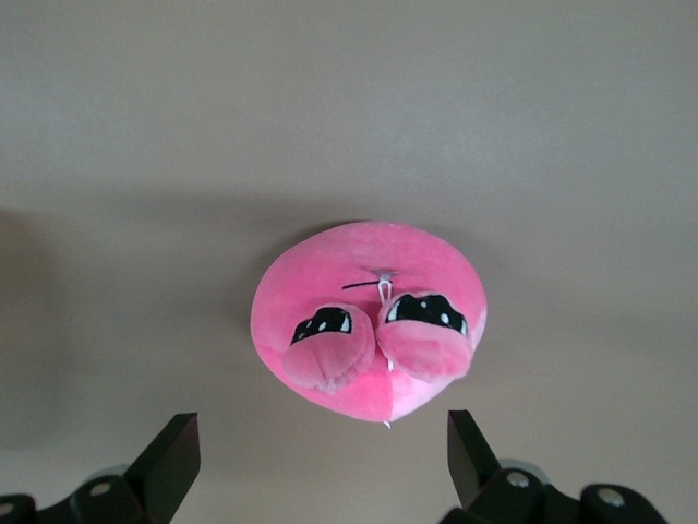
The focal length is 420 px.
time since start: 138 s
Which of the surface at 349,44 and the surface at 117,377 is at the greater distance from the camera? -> the surface at 117,377
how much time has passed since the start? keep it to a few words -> 138 seconds
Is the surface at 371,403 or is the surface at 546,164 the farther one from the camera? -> the surface at 546,164
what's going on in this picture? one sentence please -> a round pink plush toy with two bulging, half-closed eyes sits on a plain greyish surface, with two black gripper fingers at the bottom edge.
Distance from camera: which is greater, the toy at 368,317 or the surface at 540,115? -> the surface at 540,115
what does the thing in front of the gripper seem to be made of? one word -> plush
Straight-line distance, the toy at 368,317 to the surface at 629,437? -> 370 mm
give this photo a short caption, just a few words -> sleepy-eyed pink plush near a gripper
